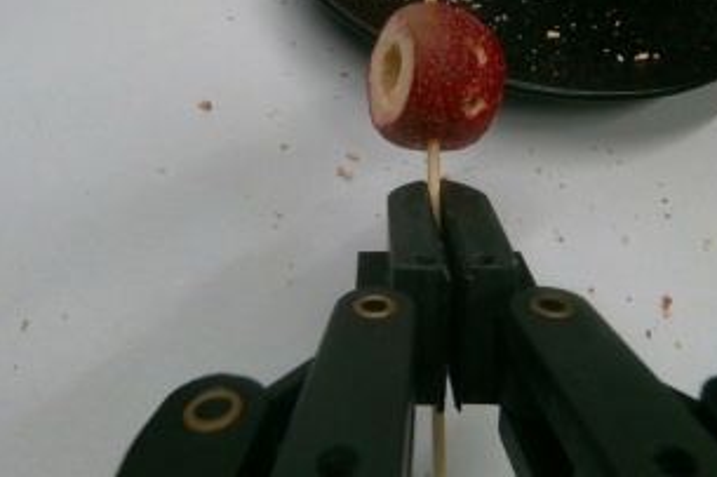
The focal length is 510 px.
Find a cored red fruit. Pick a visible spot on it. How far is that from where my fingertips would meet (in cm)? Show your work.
Where the fingertips would meet: pixel (424, 229), depth ≈ 11.4 cm
Cored red fruit: pixel (438, 59), depth ≈ 8.0 cm
Forward = object depth - fingertip depth = 8.0 - 11.4 = -3.4 cm
Right of the fingertips ≈ -0.1 cm
Down from the fingertips ≈ -2.9 cm
Total distance = √(forward² + right² + down²) = √((-3.4)² + (-0.1)² + (-2.9)²) = 4.5 cm
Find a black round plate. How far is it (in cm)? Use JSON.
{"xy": [624, 1], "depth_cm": 21.6}
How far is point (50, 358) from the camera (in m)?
0.123
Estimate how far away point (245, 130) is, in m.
0.169
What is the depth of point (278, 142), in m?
0.167
